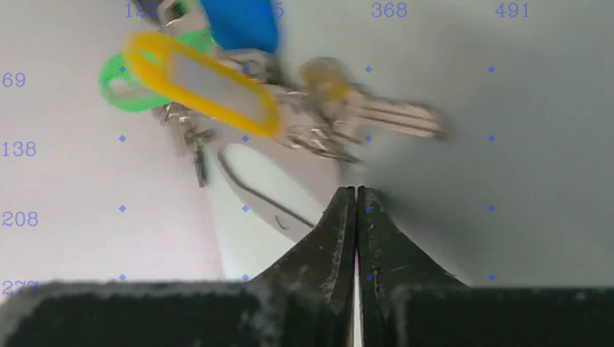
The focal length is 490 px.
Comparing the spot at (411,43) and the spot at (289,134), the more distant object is the spot at (289,134).
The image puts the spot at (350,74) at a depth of 12.5cm.
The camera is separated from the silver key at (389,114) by 11.7cm.
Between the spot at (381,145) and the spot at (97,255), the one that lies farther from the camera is the spot at (97,255).
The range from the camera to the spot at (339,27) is 12.0cm.
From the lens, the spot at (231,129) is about 22.5cm away.
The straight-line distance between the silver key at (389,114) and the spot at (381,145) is 1.4cm.
